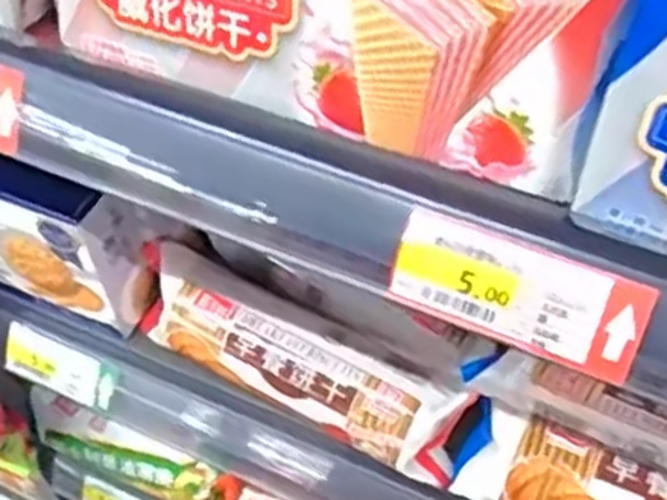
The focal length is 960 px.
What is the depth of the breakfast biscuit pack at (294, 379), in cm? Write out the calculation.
Edges: (153, 257), (478, 426)
True span ≈ 22.6 cm
Apparent span = √((478 − 153)² + (426 − 257)²) = 366 px
Distance = focal length × true span ÷ apparent span = 960 × 22.6 ÷ 366 = 59.3 cm
